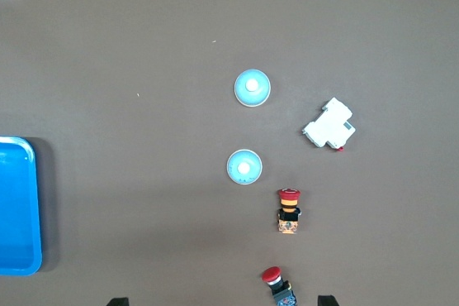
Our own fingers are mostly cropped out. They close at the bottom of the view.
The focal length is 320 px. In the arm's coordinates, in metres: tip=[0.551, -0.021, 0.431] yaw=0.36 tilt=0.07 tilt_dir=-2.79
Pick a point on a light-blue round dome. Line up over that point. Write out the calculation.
Light-blue round dome: at (253, 83)
Going straight down, the gripper lands at: (253, 190)
Offset right in the picture ≈ 0.003 m
Offset up in the picture ≈ 0.187 m
Picture right, in the arm's axes = (cos(yaw), sin(yaw)) = (cos(0.36), sin(0.36)) = (0.936, 0.352)
Picture up, in the arm's axes = (-sin(yaw), cos(yaw)) = (-0.352, 0.936)
Move = offset right * picture right + offset up * picture up = 0.003 * (0.936, 0.352) + 0.187 * (-0.352, 0.936) = (-0.063, 0.176) m
Target = tip + move = (0.551, -0.021) + (-0.063, 0.176) = (0.488, 0.155) m
Length of the move = sqrt((-0.063)^2 + 0.176^2) = 0.187 m
Lined up before moving (within 0.02 m)? 0.187 >= 0.02, so no
